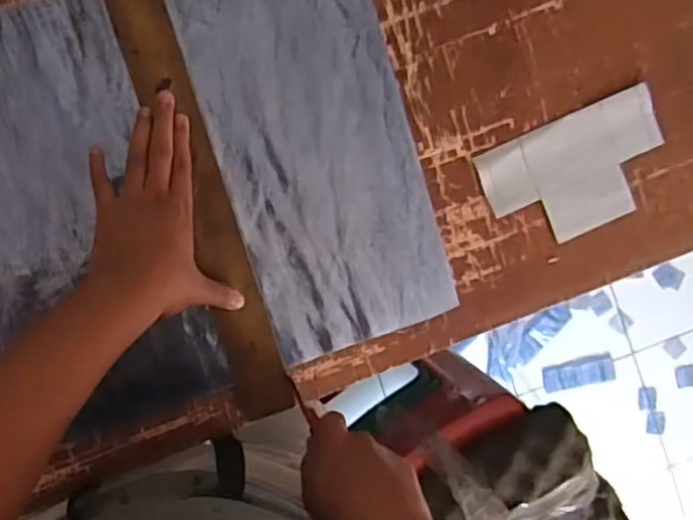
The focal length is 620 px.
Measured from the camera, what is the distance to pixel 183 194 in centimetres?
48.9

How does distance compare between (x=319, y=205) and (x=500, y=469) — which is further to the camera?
(x=500, y=469)

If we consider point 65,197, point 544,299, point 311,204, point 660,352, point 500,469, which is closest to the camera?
point 65,197

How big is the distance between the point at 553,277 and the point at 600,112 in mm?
155

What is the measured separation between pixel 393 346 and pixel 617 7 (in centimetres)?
36.4

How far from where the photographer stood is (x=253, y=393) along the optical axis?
1.879 feet

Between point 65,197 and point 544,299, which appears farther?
point 544,299

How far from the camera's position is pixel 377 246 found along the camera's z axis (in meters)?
0.584

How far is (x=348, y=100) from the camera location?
1.823 feet

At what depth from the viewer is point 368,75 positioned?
1.841 ft

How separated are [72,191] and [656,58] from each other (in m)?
0.542

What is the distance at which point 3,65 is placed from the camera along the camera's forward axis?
467mm

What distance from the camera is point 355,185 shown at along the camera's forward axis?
1.867 feet

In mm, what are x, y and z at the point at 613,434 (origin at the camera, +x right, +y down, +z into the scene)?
(633, 433, 1769)

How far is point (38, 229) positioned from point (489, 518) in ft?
2.482

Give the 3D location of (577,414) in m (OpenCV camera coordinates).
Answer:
(0.542, 0.382, 1.730)

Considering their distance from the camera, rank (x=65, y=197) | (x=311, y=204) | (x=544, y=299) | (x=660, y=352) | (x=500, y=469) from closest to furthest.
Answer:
(x=65, y=197) → (x=311, y=204) → (x=544, y=299) → (x=500, y=469) → (x=660, y=352)

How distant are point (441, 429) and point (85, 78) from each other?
29.49 inches

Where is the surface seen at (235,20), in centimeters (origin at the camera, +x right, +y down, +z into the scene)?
(-9.6, -20.4, 51.9)

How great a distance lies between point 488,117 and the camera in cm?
60.8

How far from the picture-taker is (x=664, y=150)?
25.99 inches

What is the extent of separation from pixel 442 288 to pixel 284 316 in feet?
0.482

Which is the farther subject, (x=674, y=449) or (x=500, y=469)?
(x=674, y=449)
